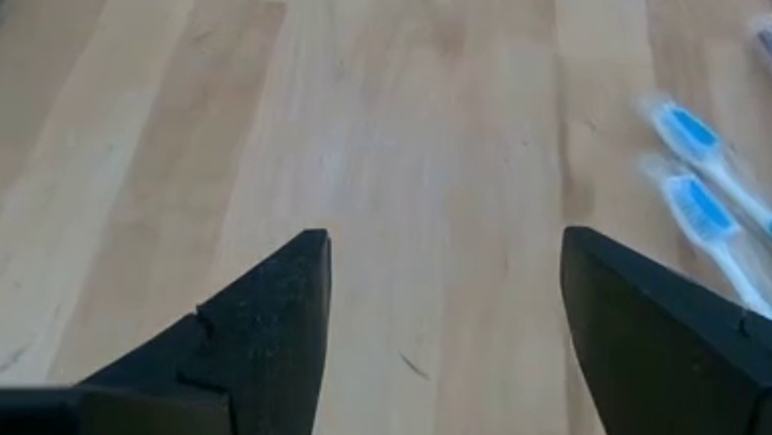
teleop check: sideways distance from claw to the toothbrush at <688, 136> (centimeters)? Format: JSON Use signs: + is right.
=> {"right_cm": 12.1}
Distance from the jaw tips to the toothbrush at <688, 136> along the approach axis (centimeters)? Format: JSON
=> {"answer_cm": 16.6}
